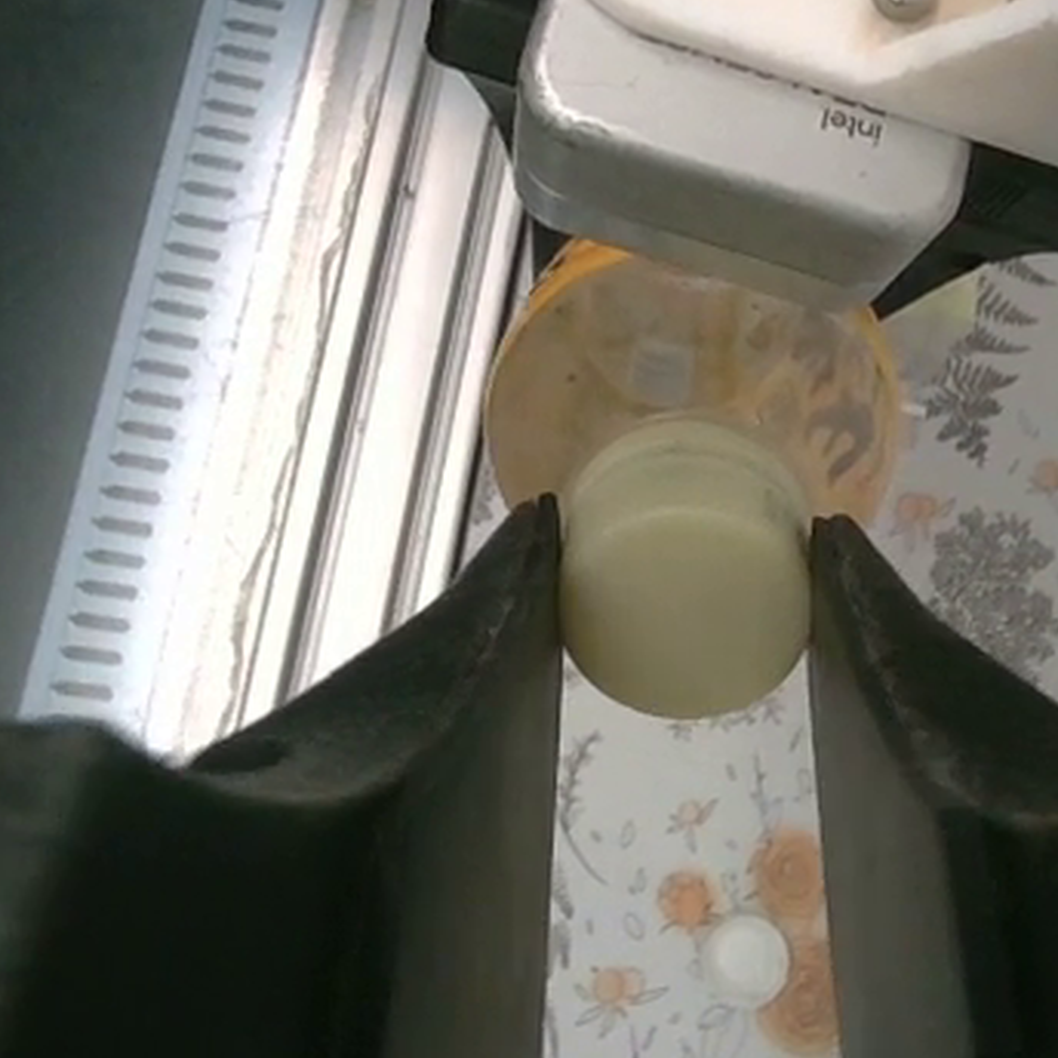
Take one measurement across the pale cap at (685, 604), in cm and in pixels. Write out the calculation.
True span: about 3.5 cm
Edge pixels: (685, 419), (685, 721)
Span in pixels = 721 - 419 = 302 px
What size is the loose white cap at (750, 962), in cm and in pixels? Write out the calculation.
True span: about 3.2 cm
Edge pixels: (716, 928), (779, 991)
Span in pixels = sqrt((779 - 716)^2 + (991 - 928)^2) = 89 px
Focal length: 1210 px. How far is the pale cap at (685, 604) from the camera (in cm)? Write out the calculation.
Distance from the camera = focal length * true span / span in pixels = 1210 * 3.5 / 302 = 14.0 cm
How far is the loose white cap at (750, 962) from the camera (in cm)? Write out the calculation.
Distance from the camera = focal length * true span / span in pixels = 1210 * 3.2 / 89 = 43.5 cm
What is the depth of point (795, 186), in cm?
10.9
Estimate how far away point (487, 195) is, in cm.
45.7
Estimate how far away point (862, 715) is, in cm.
8.5
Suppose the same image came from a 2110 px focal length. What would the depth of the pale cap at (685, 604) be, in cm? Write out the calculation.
Distance from the camera = focal length * true span / span in pixels = 2110 * 3.5 / 302 = 24.5 cm
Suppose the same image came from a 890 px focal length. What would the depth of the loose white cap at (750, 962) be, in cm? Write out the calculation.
Distance from the camera = focal length * true span / span in pixels = 890 * 3.2 / 89 = 32.0 cm
